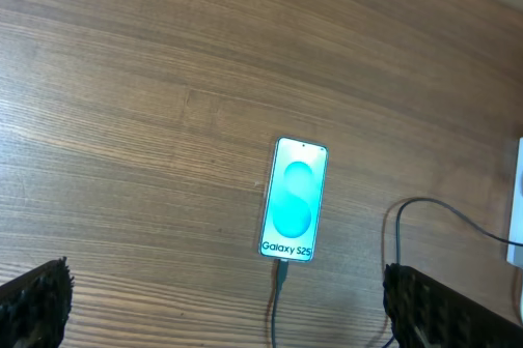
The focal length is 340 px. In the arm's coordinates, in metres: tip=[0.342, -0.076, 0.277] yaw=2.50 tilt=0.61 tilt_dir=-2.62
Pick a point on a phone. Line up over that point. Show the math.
Phone: pixel (294, 199)
Spot straight below the gripper: (161, 217)
Offset right in the image: about 0.158 m
Offset up in the image: about 0.022 m
Image right, in the arm's axes = (cos(yaw), sin(yaw)) = (cos(2.50), sin(2.50)) = (-0.801, 0.598)
Image up, in the arm's axes = (-sin(yaw), cos(yaw)) = (-0.598, -0.801)
Move = offset right * image right + offset up * image up = 0.158 * (-0.801, 0.598) + 0.022 * (-0.598, -0.801) = (-0.140, 0.077) m
New position = tip + move = (0.342, -0.076) + (-0.140, 0.077) = (0.202, 0.001) m
Distance to move = sqrt((-0.140)^2 + 0.077^2) = 0.160 m
Lined up already (within 0.02 m)? 0.160 >= 0.02, so no
